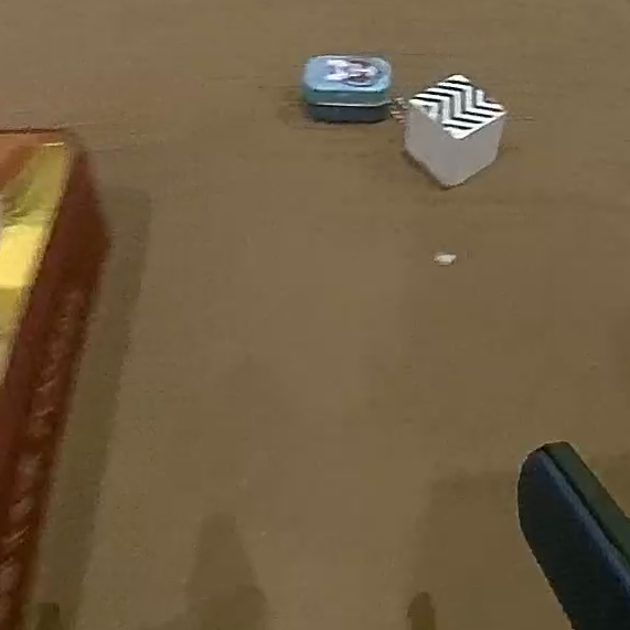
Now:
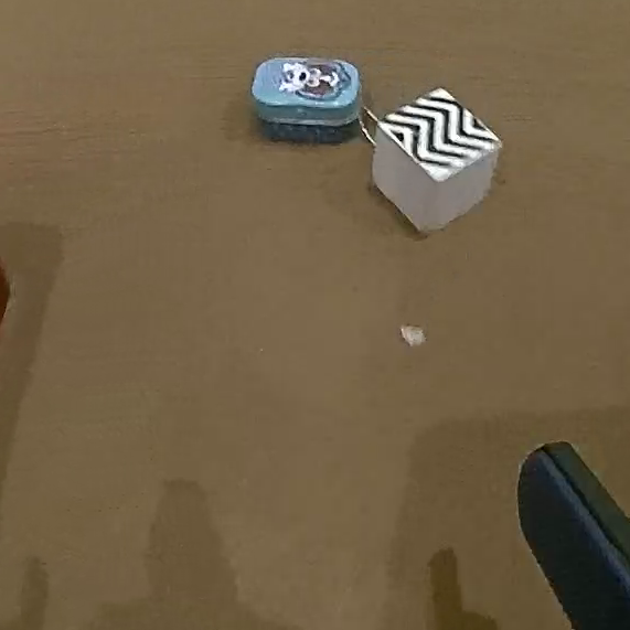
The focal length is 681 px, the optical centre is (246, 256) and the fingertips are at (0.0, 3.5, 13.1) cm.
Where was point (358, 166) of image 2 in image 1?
[393, 138]
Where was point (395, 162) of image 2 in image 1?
[423, 130]
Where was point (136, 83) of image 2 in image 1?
[199, 78]
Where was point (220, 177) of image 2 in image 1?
[278, 148]
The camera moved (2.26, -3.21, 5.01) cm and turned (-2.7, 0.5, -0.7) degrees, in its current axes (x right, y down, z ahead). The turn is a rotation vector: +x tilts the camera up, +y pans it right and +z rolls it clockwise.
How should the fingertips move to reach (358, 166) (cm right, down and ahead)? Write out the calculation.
Match in image 1: (393, 138)
Lens distortion: small
Corrected for the turn = (393, 138) rotated by (2.7, -0.5, 0.7) degrees = (390, 107)
Shift in y = 107 - 166 = -59 px
Pixels from centre = 107 - 256 = -149 px
Depth = (focal length × move down - pixels from centre × move ahead) / shift = (681 × (-3.21) - (-149) × 5.01) / (-59) = (-2186.01 - (-746.49)) / (-59) = -1439.52 / (-59) = 24.4 cm
Right of the camera = (x - centre x) × depth / focal length = (358 - 246) × 24.4 / 681 = 4.0 cm
Down from the camera = (y - centre y) × depth / focal length = (166 - 256) × 24.4 / 681 = -3.2 cm
Offset = (right, down, depth) - fingertips = (4.0, -3.2, 24.4) - (0.0, 3.5, 13.1) = (4.0, -6.7, 11.3) cm
Between the fingers? no
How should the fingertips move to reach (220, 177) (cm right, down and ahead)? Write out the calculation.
Match in image 1: (278, 148)
Lens distortion: small
Corrected for the turn = (278, 148) rotated by (2.7, -0.5, 0.7) degrees = (274, 115)
Shift in y = 115 - 177 = -62 px
Pixels from centre = 115 - 256 = -141 px
Depth = (focal length × move down - pixels from centre × move ahead) / shift = (681 × (-3.21) - (-141) × 5.01) / (-62) = (-2186.01 - (-706.41)) / (-62) = -1479.6 / (-62) = 23.9 cm
Right of the camera = (x - centre x) × depth / focal length = (220 - 246) × 23.9 / 681 = -0.9 cm
Down from the camera = (y - centre y) × depth / focal length = (177 - 256) × 23.9 / 681 = -2.8 cm
Offset = (right, down, depth) - fingertips = (-0.9, -2.8, 23.9) - (0.0, 3.5, 13.1) = (-0.9, -6.3, 10.8) cm
Between the fingers? no
